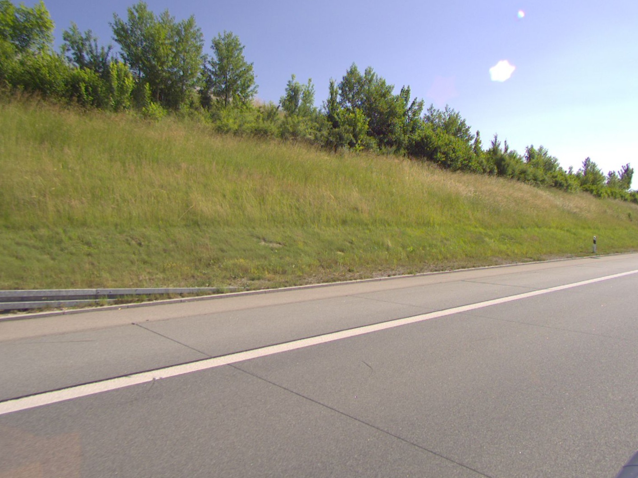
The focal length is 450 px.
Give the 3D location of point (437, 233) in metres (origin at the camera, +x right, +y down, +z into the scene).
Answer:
(5.65, -0.24, 21.78)

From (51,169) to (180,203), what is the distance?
12.6ft

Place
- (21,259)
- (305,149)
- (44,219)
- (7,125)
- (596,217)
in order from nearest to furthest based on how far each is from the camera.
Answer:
(21,259)
(44,219)
(7,125)
(305,149)
(596,217)

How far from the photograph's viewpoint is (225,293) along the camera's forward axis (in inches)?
389

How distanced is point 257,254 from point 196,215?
2.42m

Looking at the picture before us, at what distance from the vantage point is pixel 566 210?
41.3 meters

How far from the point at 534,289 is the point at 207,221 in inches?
368

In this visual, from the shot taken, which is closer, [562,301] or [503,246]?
[562,301]

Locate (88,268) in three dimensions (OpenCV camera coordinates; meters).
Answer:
(-5.05, 0.64, 9.55)

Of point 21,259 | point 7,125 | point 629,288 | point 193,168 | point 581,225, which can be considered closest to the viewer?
point 21,259

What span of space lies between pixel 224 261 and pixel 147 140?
7842 mm

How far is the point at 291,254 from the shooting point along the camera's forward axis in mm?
13877

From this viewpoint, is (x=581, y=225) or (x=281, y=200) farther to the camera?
(x=581, y=225)

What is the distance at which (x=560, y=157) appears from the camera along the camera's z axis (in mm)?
60113

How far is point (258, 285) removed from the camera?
34.9 ft

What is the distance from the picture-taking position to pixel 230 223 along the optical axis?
14.4 m

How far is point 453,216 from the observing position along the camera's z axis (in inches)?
1001

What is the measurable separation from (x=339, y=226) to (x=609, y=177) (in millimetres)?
82510

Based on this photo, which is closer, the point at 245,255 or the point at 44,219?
the point at 44,219

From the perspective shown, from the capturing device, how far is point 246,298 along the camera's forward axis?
957cm

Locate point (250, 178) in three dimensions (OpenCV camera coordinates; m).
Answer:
(-2.93, -2.47, 18.92)

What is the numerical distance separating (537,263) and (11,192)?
20273 mm

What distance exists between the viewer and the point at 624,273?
16329mm
